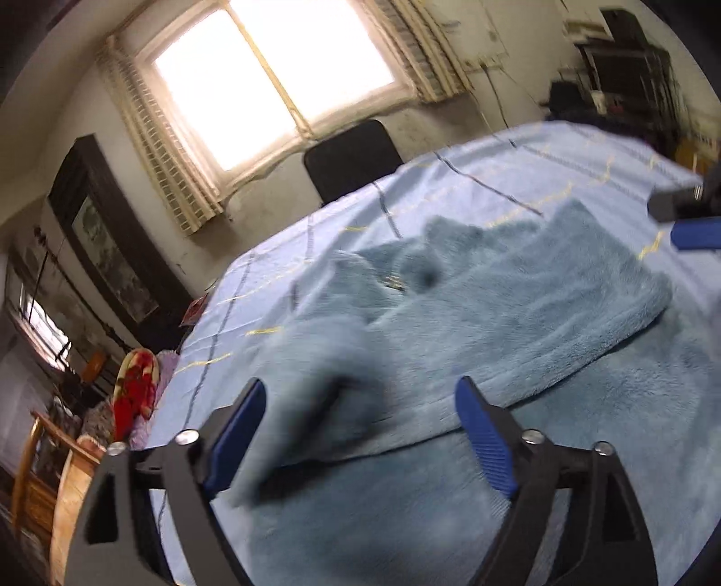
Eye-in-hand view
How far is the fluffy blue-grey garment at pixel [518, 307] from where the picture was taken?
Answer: The fluffy blue-grey garment at pixel [518, 307] appears at a camera distance of 7 inches.
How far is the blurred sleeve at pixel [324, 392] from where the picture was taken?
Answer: The blurred sleeve at pixel [324, 392] appears at a camera distance of 6 inches.
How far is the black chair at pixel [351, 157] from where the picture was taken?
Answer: The black chair at pixel [351, 157] appears at a camera distance of 44 inches.
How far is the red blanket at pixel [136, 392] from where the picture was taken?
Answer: The red blanket at pixel [136, 392] appears at a camera distance of 37 inches.
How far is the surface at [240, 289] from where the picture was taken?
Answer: The surface at [240, 289] appears at a camera distance of 19 inches.
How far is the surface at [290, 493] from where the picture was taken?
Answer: The surface at [290, 493] appears at a camera distance of 5 inches.
